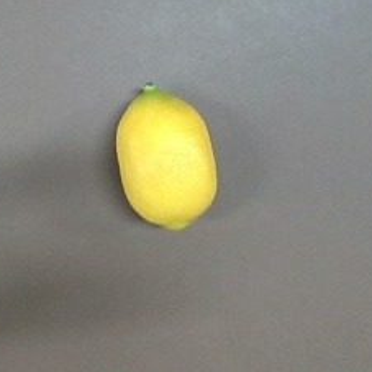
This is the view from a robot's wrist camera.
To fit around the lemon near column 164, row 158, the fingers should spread 5.9 centimeters.
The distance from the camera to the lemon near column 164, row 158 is 37.9 centimeters.
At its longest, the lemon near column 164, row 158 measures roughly 9.2 centimeters.
